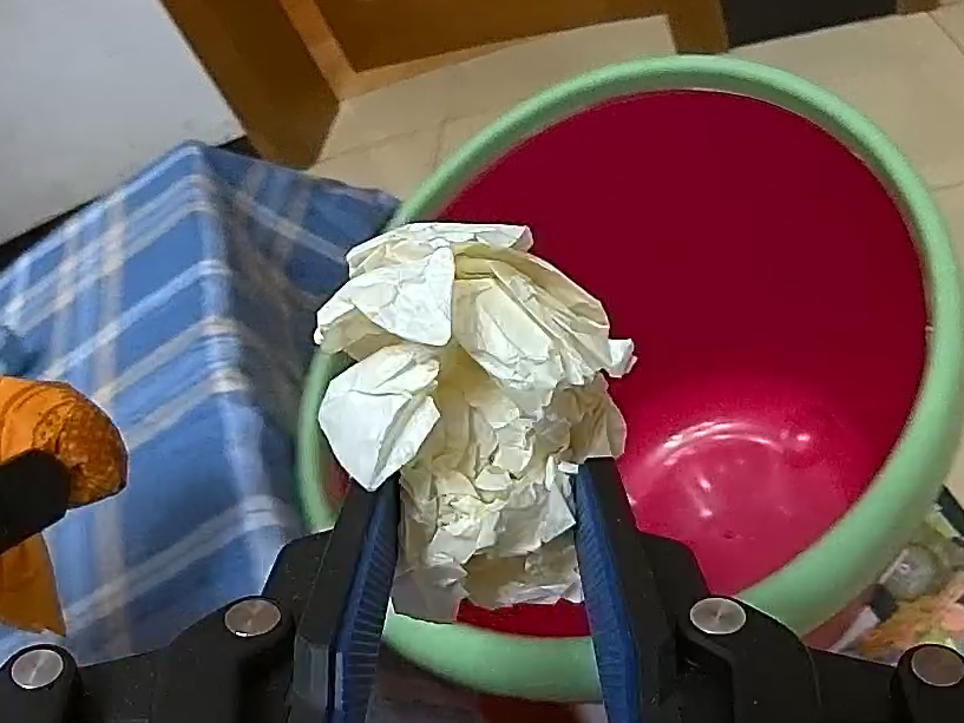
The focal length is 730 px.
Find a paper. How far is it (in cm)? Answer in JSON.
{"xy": [472, 386], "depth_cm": 11.2}
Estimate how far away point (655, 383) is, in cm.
43.5
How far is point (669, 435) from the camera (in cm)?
44.8
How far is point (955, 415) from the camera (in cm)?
17.0
